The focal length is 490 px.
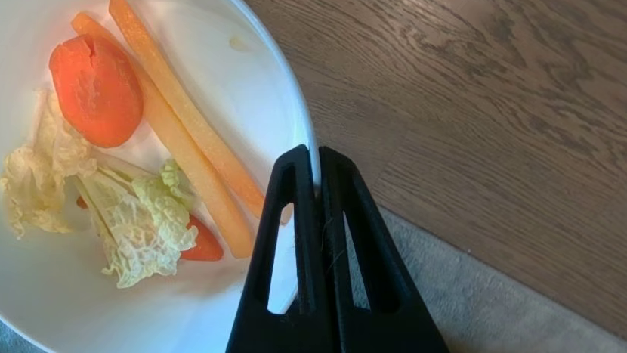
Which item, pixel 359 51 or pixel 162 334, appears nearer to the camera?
pixel 162 334

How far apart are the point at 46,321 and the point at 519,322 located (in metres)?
0.795

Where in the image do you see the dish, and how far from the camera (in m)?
[16,298], 0.139 m

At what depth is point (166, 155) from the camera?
0.157m

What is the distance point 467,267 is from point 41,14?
29.09 inches

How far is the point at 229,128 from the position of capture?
148mm

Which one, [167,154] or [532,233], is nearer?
[167,154]

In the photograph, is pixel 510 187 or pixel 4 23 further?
pixel 510 187

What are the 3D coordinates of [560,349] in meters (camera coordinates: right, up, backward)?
(0.395, -0.278, -0.807)

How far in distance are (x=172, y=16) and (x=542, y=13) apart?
0.648 metres

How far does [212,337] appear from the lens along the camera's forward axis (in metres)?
0.140

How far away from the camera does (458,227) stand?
29.79 inches

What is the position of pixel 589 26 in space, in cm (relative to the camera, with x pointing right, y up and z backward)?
(36.2, 19.7, -66.7)

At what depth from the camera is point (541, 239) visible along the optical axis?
75.6 centimetres

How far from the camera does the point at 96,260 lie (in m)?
0.160

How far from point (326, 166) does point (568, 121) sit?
0.691 meters

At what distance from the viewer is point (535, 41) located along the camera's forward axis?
674 mm

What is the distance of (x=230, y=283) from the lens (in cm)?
15.9
